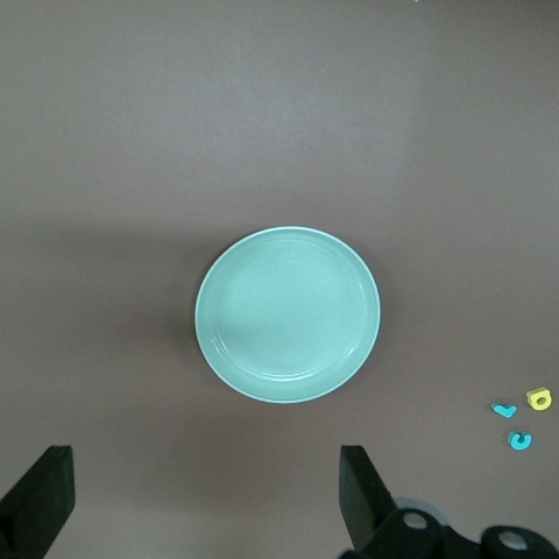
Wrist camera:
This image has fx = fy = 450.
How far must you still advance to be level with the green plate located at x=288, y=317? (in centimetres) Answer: 34 centimetres
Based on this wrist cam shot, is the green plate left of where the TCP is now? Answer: nope
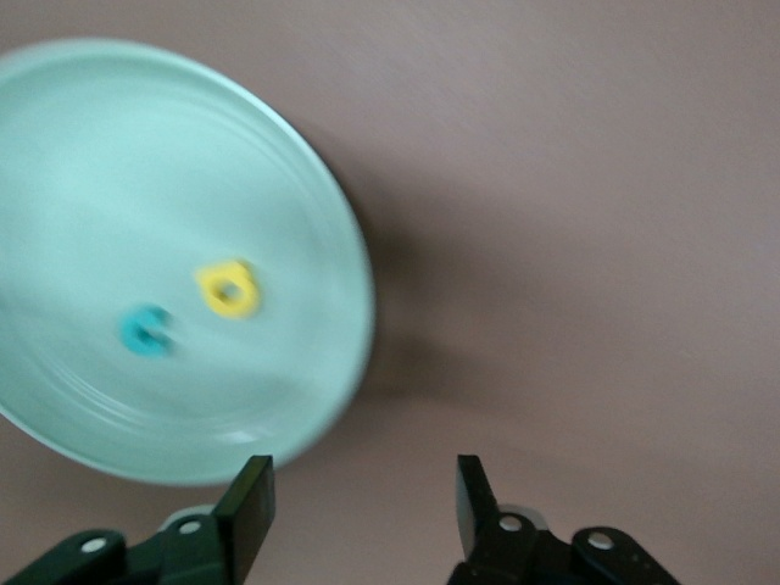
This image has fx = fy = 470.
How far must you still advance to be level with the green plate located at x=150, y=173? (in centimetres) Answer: 5 centimetres
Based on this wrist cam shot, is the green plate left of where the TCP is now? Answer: yep
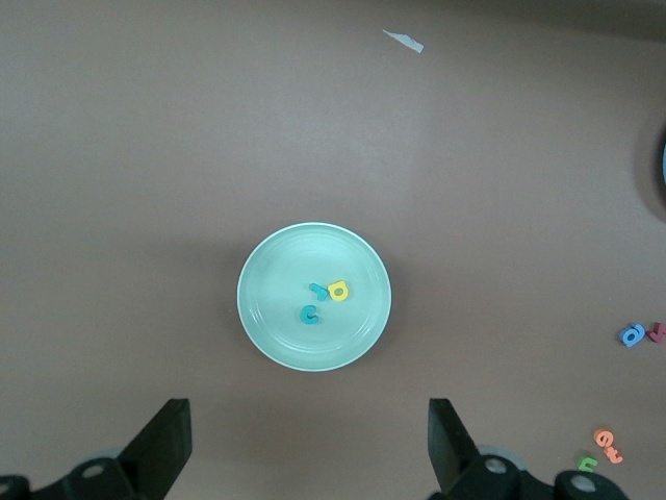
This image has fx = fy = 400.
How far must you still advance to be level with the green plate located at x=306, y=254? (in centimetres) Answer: 37 centimetres
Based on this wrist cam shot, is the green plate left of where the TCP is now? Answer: yep
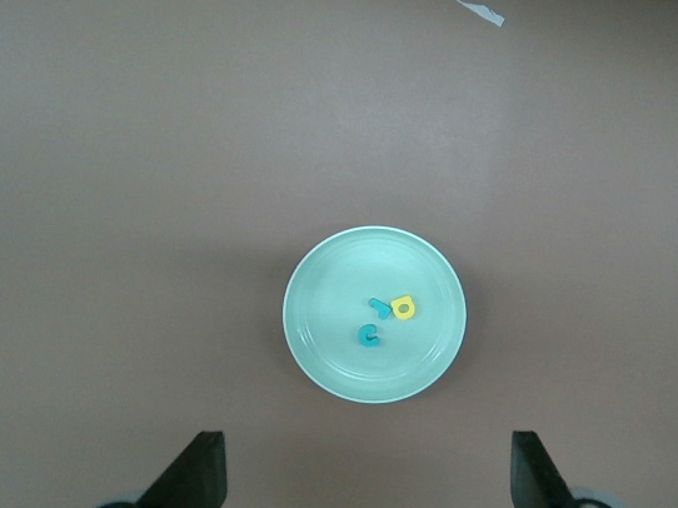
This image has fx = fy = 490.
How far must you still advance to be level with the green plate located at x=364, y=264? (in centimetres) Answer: 37 centimetres
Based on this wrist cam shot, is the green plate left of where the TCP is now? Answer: yep
